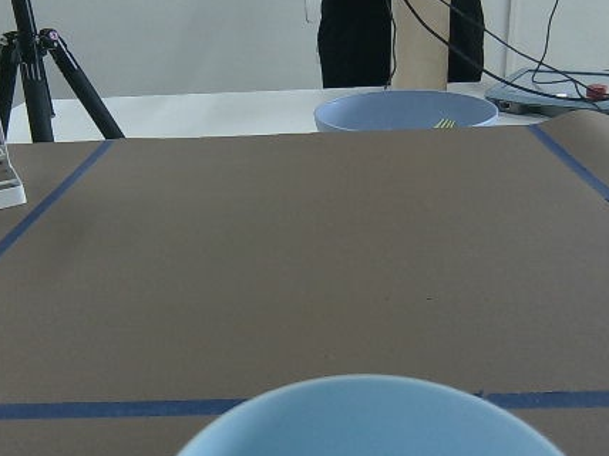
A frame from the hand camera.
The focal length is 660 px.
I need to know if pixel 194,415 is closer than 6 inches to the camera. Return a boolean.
false
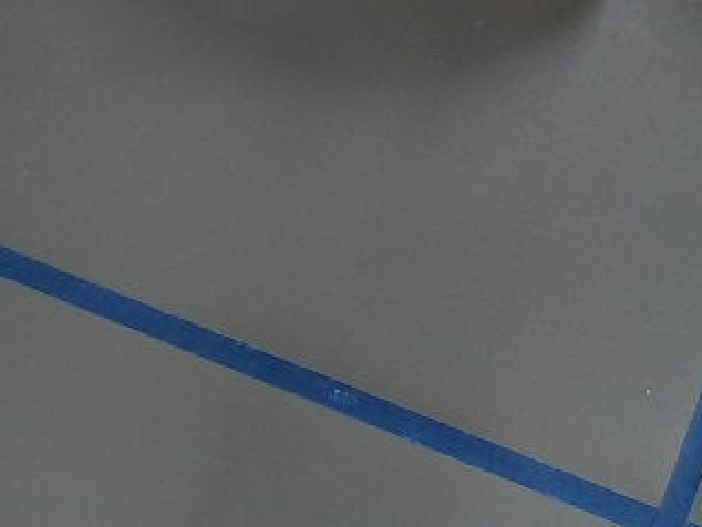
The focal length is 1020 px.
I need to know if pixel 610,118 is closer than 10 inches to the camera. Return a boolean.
false
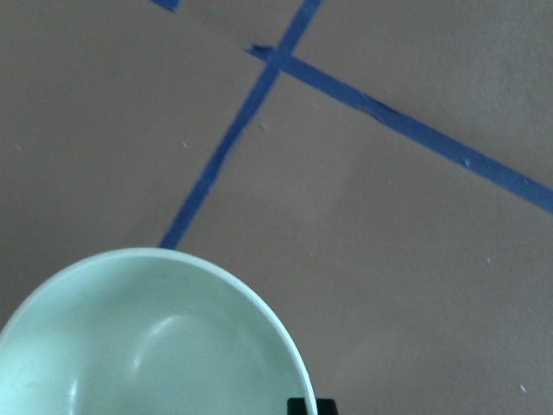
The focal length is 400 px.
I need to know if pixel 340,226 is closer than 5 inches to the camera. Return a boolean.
false
